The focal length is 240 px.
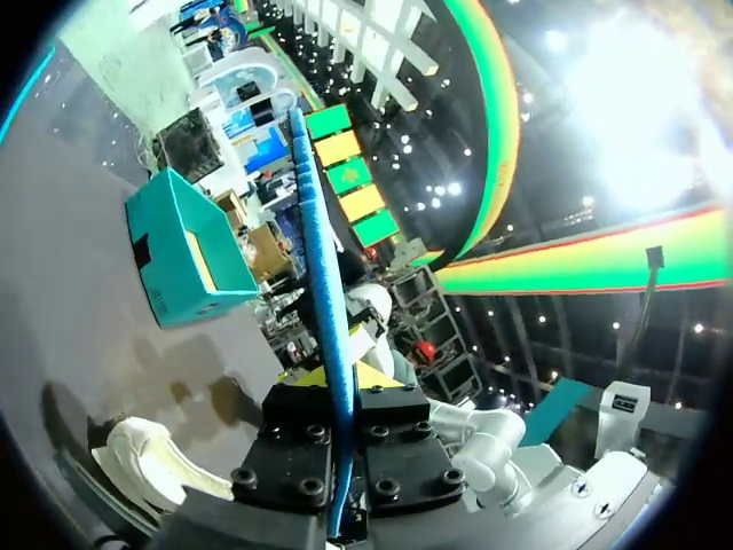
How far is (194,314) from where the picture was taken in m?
0.425

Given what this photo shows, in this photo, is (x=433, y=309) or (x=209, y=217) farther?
(x=433, y=309)

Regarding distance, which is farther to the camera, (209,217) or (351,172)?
(351,172)

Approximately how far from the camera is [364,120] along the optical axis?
6.428 meters

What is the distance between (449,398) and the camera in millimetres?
2445

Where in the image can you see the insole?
(322, 253)

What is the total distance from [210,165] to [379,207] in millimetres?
5100

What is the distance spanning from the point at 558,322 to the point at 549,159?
131.36 inches

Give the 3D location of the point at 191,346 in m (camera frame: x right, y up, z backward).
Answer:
(-0.364, -0.157, -0.421)

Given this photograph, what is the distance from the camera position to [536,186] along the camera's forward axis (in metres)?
3.345

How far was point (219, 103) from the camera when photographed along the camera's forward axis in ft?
11.529

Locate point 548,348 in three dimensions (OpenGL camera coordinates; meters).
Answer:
(4.551, -1.791, -4.321)

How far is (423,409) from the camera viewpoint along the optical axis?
0.063 metres

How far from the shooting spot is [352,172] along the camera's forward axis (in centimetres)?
649.2

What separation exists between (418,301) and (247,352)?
2.054 metres

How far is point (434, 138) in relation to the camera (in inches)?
192.88

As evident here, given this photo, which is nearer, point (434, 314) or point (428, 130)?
point (434, 314)

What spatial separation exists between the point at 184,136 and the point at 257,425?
290.5cm
